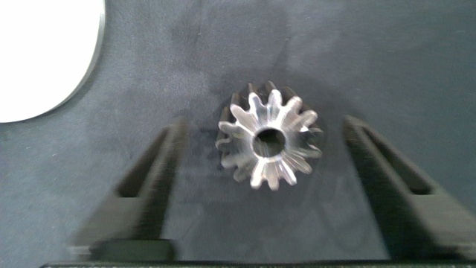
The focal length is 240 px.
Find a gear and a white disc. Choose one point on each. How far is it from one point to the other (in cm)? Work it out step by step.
Gear: at (262, 129), depth ~ 10.9 cm
White disc: at (52, 29), depth ~ 11.7 cm
Gap across the image ~ 11.3 cm
Depth gap = 11.7 - 10.9 = 0.8 cm
Straight-line distance = sqrt(gap across the image**2 + depth gap**2) = sqrt(11.3**2 + 0.8**2) = 11.3 cm
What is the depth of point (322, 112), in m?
0.137
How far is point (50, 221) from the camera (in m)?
0.170
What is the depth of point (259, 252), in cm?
17.6
